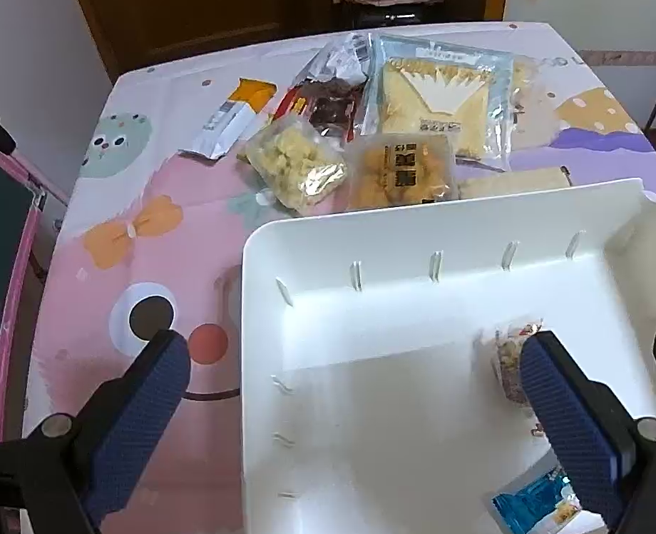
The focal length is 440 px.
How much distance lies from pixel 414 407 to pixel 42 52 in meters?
1.415

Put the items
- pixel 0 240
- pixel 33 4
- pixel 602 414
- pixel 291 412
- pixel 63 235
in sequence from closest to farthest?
pixel 602 414 → pixel 291 412 → pixel 63 235 → pixel 0 240 → pixel 33 4

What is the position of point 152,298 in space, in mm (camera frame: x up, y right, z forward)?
(-30, -150, 354)

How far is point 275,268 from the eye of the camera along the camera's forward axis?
29.9 cm

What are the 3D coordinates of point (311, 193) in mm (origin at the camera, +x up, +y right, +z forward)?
(63, -15, 374)

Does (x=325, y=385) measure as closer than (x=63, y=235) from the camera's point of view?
Yes

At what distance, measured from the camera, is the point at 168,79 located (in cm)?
53.1

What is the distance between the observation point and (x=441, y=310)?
12.63 inches

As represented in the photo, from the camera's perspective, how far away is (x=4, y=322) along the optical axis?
0.503m

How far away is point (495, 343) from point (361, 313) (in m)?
0.103

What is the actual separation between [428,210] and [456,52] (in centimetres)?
21.9

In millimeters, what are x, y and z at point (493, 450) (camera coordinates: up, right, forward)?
(-126, 109, 263)

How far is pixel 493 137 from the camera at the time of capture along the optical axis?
0.390 meters

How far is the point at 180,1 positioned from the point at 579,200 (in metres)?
1.559

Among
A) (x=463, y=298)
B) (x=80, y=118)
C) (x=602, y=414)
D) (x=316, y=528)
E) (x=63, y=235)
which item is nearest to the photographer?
(x=602, y=414)

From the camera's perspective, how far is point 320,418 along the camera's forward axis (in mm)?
289

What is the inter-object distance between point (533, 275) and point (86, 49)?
165.7 centimetres

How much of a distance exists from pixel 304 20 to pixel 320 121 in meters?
1.307

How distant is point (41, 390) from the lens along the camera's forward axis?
1.031 ft

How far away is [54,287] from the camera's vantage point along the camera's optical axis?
1.214ft

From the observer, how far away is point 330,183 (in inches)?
14.90

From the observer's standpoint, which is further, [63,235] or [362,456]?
[63,235]

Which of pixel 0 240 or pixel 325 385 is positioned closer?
pixel 325 385
